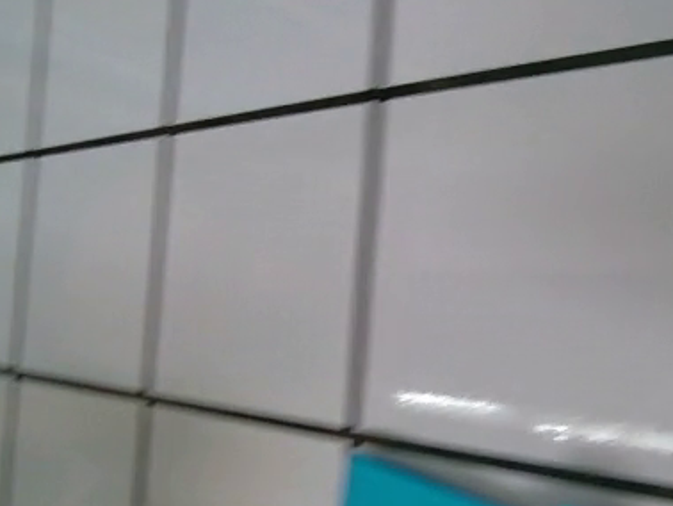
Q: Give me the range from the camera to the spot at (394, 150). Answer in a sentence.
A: The spot at (394, 150) appears at a camera distance of 20.4 centimetres.
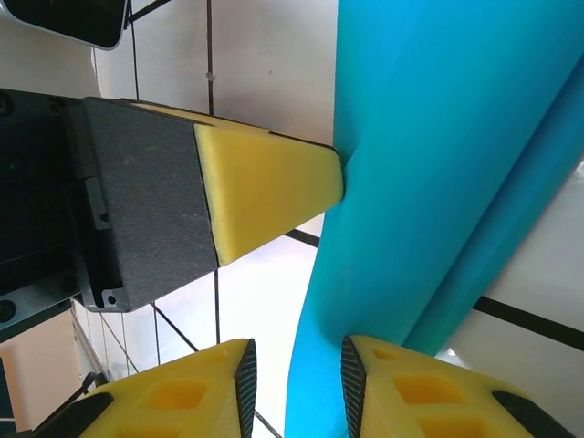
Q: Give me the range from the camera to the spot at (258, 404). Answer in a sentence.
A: The spot at (258, 404) appears at a camera distance of 17.6 centimetres.
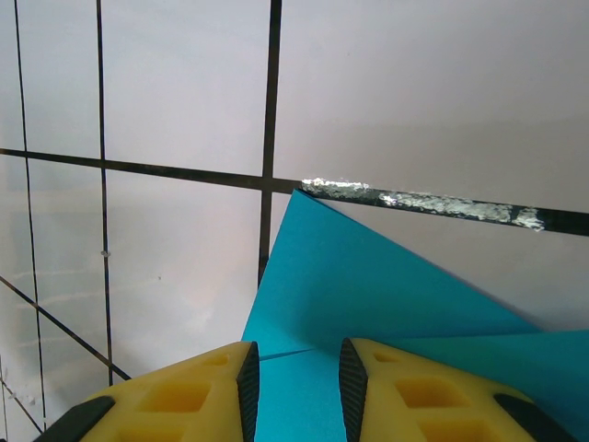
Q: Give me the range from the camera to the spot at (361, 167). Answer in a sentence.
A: The spot at (361, 167) appears at a camera distance of 8.6 centimetres.
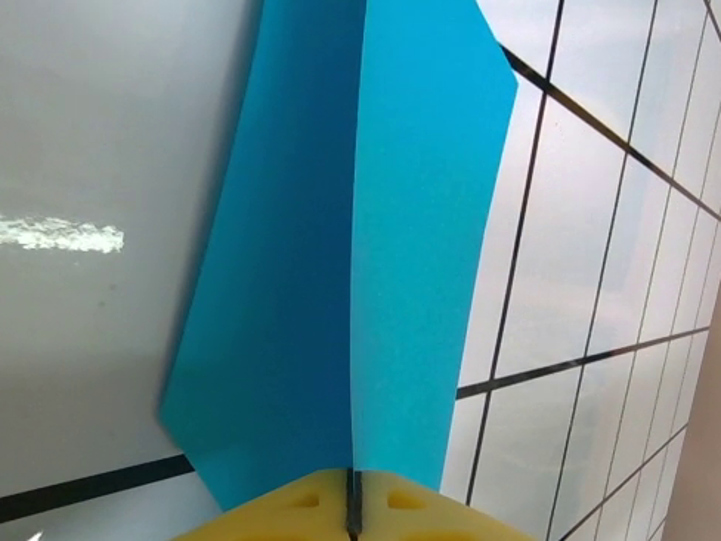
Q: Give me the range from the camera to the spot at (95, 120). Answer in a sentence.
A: The spot at (95, 120) appears at a camera distance of 8.0 centimetres.
